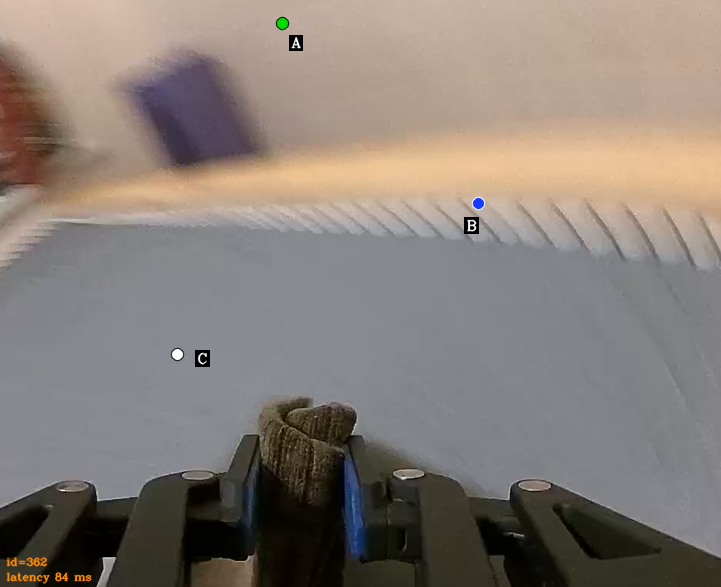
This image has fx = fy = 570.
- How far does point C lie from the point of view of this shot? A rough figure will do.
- 55 cm
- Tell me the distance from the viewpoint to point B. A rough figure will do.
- 51 cm
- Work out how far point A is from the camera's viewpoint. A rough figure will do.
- 104 cm
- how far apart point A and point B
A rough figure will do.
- 74 cm
